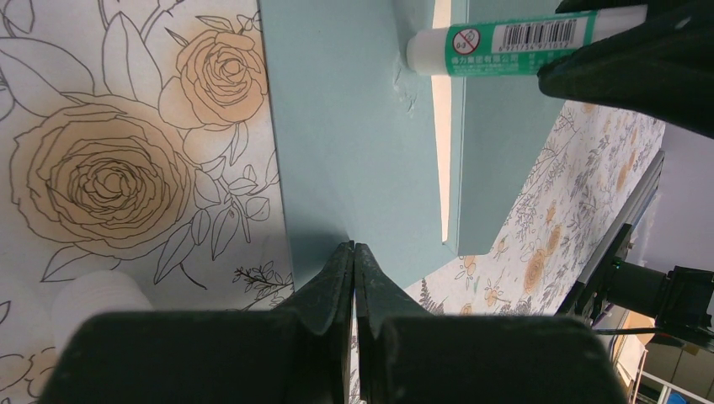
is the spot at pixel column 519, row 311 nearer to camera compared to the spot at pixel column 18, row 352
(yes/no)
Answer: No.
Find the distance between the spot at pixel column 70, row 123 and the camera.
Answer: About 8.3 cm.
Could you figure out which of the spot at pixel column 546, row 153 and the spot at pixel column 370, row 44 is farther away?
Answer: The spot at pixel column 546, row 153 is further away.
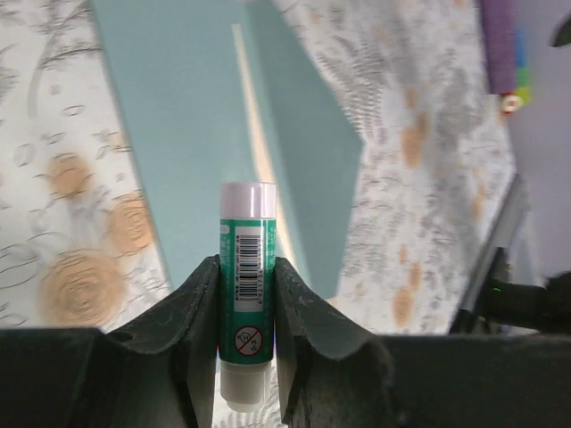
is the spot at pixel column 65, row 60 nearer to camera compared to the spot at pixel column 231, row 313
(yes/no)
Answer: No.
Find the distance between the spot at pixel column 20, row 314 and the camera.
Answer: About 15.3 cm.
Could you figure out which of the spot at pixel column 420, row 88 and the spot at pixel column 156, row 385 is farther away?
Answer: The spot at pixel column 420, row 88 is further away.
